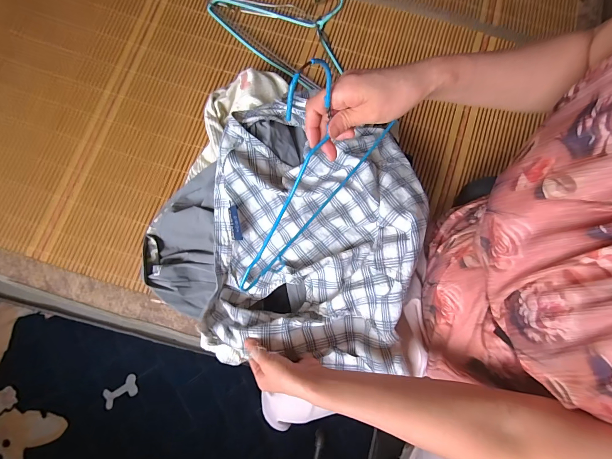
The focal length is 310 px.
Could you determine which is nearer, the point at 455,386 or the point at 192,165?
the point at 455,386

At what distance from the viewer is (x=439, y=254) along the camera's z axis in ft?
1.382

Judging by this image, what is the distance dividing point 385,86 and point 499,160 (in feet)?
1.345

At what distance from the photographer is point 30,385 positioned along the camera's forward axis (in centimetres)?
91.0

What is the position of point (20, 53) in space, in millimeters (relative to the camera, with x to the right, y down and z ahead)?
(-546, -337, 598)

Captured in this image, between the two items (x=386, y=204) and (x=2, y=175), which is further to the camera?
(x=2, y=175)

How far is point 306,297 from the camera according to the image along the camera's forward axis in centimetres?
49.6

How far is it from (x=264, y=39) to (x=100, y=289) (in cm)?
56.4

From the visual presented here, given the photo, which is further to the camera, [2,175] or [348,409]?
[2,175]

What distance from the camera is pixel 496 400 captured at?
29.0cm

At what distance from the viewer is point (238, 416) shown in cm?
92.2

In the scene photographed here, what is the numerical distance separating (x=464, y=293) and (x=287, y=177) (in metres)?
0.301

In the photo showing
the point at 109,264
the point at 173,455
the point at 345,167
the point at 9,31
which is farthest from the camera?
the point at 173,455

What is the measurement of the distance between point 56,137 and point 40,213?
5.78 inches

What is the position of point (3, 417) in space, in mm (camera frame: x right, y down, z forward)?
(-866, 538, 888)

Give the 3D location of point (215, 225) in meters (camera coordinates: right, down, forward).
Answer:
(-0.143, -0.006, 0.490)

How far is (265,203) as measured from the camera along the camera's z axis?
0.496 metres

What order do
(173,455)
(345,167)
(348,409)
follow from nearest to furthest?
(348,409)
(345,167)
(173,455)

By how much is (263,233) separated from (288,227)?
4.5cm

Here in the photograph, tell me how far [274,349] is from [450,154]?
1.581ft

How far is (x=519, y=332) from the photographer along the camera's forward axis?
24.4cm

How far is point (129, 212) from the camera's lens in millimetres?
561

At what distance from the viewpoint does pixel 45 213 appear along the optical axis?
55.6 cm
